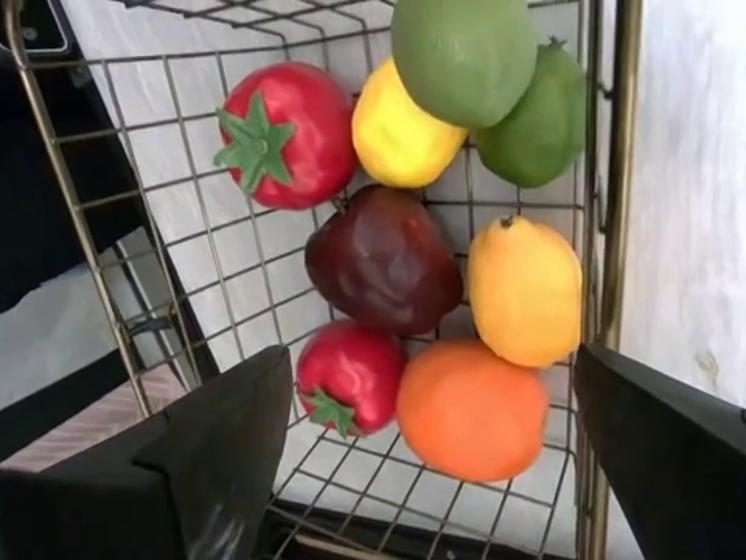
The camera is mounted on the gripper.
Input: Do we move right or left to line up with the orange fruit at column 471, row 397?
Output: right
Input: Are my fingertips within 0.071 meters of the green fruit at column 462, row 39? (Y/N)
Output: N.
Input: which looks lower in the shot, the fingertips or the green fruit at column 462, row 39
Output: The fingertips.
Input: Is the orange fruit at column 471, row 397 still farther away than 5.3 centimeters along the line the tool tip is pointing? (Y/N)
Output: Y.
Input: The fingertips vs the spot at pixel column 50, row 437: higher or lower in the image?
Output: Higher.
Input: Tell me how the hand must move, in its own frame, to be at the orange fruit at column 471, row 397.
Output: Right 0.027 meters / down 0.075 meters / forward 0.103 meters.
